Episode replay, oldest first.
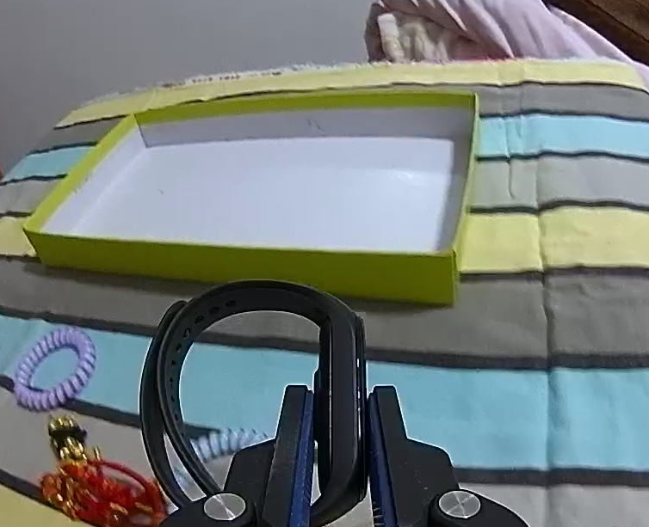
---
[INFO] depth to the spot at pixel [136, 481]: 20 centimetres
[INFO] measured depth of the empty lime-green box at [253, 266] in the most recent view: 26 centimetres
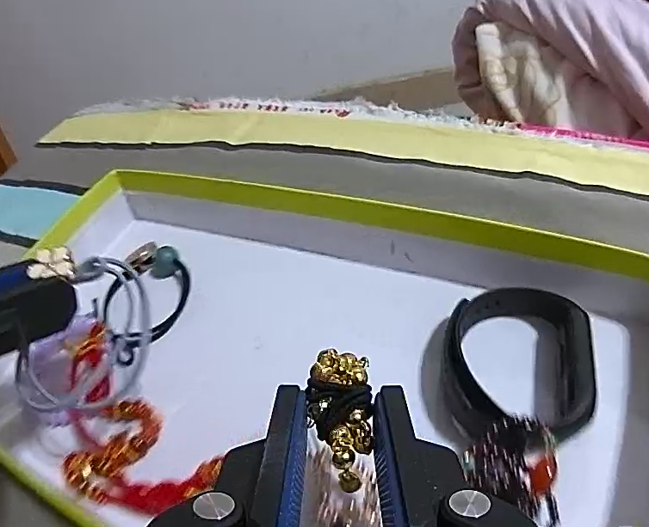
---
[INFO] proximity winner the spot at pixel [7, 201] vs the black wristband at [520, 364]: The black wristband at [520, 364]
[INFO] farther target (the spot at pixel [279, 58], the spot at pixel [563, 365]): The spot at pixel [279, 58]
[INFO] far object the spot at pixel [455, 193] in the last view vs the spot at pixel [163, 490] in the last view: The spot at pixel [455, 193] in the last view
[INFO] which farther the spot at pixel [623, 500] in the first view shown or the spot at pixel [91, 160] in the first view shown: The spot at pixel [91, 160] in the first view shown
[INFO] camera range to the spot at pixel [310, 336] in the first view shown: 25 centimetres
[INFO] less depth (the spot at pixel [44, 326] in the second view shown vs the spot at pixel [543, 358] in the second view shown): The spot at pixel [44, 326] in the second view shown
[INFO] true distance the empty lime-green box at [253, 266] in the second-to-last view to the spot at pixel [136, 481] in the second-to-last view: 12 centimetres
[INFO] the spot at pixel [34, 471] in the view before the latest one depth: 22 centimetres
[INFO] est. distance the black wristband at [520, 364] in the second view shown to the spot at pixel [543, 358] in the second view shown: 1 centimetre
